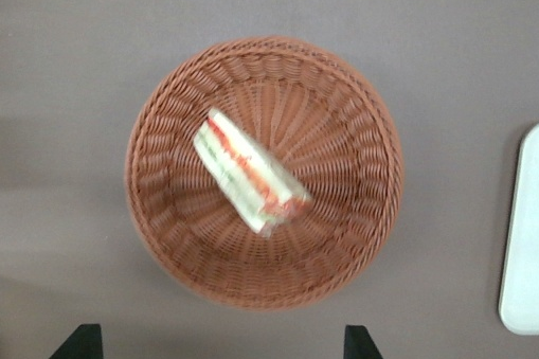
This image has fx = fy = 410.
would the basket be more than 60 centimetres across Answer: no
